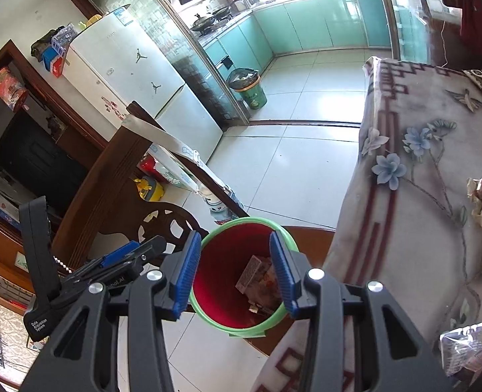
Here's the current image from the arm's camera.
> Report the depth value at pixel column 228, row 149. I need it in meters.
1.684 m
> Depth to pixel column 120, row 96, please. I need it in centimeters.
101.2 cm
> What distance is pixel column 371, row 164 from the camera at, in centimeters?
27.2 cm
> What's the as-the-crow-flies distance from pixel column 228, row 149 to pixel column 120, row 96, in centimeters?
96.9 cm
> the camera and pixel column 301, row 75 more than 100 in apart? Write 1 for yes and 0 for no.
0
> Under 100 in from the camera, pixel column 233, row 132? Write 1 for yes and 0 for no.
1
